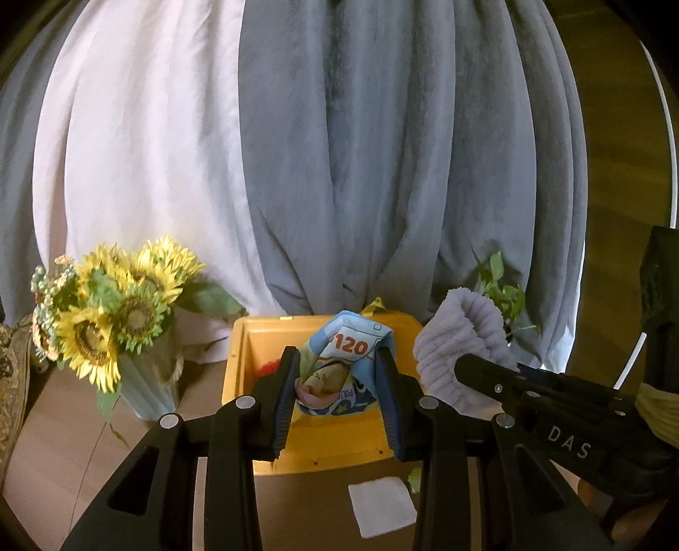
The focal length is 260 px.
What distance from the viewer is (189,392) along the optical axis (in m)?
0.386

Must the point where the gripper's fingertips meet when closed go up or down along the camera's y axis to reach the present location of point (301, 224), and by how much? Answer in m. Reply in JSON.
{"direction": "up", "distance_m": 0.131}

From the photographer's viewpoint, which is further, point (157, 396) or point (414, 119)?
point (414, 119)

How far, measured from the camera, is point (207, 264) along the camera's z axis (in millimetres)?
387

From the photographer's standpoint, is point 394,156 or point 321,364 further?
point 394,156

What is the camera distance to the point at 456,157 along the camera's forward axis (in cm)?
41.3

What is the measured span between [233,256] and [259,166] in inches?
5.99

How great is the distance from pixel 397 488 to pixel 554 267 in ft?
1.490

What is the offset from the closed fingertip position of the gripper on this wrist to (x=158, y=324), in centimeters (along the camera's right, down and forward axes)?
(-18.3, 0.3, 9.2)

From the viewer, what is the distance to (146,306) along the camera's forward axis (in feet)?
0.735

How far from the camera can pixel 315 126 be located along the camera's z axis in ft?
1.020

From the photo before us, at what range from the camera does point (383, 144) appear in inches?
15.32

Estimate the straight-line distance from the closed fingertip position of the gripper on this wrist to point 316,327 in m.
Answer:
0.275

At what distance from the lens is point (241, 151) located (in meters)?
0.388

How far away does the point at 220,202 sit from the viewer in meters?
0.360

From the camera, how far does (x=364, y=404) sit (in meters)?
0.114

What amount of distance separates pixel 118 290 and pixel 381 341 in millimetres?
274

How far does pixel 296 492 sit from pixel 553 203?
2.005 ft

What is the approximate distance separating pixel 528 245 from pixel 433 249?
20.0 cm

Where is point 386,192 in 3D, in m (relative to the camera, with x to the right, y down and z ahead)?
(0.088, -0.169, 0.433)

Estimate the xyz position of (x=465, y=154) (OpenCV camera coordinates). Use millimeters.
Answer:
(239, -247, 394)

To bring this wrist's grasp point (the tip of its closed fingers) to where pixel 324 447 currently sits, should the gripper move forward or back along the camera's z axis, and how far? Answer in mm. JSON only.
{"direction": "forward", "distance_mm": 184}

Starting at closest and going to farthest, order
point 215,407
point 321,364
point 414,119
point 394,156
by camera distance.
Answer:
point 321,364
point 414,119
point 215,407
point 394,156

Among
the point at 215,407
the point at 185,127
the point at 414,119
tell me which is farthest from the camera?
the point at 215,407

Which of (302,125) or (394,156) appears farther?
(394,156)

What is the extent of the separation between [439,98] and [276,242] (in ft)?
1.216

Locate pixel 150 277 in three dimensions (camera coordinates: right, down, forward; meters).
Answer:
(-0.239, -0.014, 0.274)
